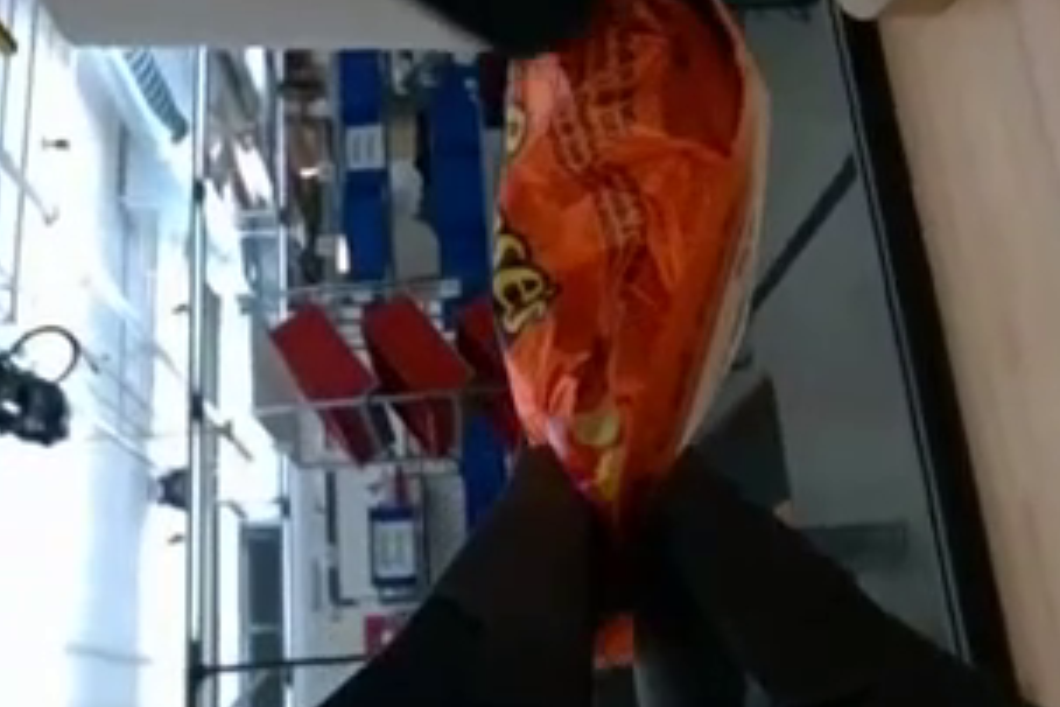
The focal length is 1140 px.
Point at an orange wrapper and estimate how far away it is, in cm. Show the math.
Position in the image: (638, 110)
Opposite edges: (503, 198), (757, 216)
Span in the image = sqrt((757 - 503)^2 + (216 - 198)^2) = 255 px
True span: about 2.3 cm
Depth = focal length * true span / span in the image = 1140 * 2.3 / 255 = 10.3 cm
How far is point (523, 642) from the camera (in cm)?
6.7
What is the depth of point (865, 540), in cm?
278.3
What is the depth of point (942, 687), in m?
0.062
